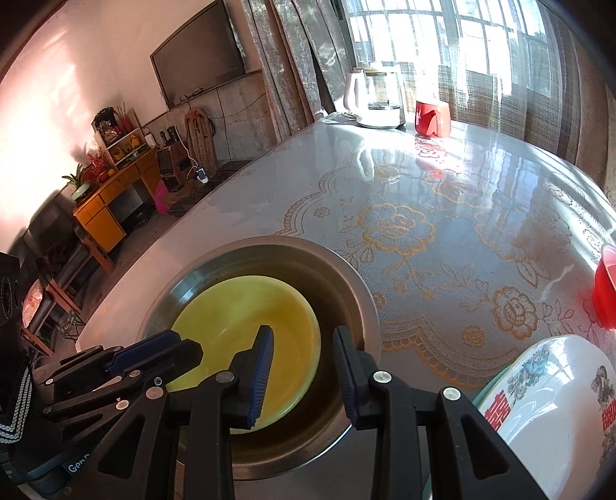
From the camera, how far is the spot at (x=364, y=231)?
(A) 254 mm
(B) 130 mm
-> A
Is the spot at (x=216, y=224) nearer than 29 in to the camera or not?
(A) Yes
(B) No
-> A
